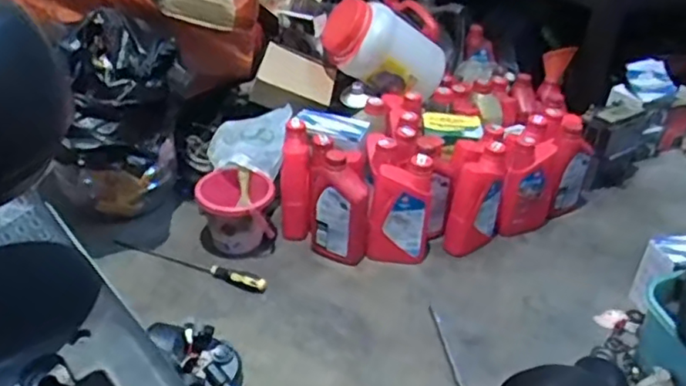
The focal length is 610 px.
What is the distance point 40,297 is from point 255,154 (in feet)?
2.922

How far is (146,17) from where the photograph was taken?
1375 millimetres

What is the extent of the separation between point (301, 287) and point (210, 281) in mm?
175

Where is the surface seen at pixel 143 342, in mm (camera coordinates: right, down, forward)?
(-116, 87, 358)

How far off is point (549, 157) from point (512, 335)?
42.4cm

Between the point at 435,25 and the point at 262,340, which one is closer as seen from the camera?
the point at 262,340

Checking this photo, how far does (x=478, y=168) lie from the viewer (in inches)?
49.75

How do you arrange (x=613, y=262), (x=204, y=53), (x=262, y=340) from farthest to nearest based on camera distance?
(x=204, y=53)
(x=613, y=262)
(x=262, y=340)

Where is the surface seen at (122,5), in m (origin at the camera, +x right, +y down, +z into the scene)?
(-0.488, -0.413, 1.363)

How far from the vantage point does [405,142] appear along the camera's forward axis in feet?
4.189

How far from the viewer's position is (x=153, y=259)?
1.199m

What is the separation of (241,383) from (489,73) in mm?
1375

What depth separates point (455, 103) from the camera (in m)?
1.505

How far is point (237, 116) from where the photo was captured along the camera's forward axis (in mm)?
1559

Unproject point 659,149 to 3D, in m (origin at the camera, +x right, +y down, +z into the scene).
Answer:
(0.970, -0.134, 1.847)

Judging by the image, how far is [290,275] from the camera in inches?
48.16

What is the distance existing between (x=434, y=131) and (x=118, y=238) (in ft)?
2.395

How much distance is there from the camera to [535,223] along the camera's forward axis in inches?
55.09

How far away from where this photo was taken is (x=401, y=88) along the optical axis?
1.539 metres

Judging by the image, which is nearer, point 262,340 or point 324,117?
point 262,340

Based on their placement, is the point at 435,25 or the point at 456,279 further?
the point at 435,25

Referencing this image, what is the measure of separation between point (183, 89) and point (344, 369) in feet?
2.046

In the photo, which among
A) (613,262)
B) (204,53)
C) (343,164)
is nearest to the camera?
(343,164)
